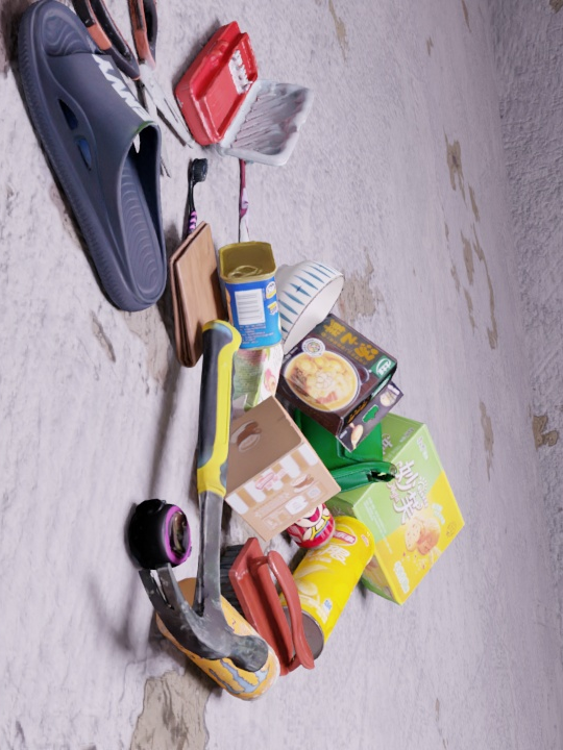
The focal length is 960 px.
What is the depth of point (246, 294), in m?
0.969
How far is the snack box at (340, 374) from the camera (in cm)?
111.1
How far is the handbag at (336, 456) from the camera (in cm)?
115.7
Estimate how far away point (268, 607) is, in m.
0.911
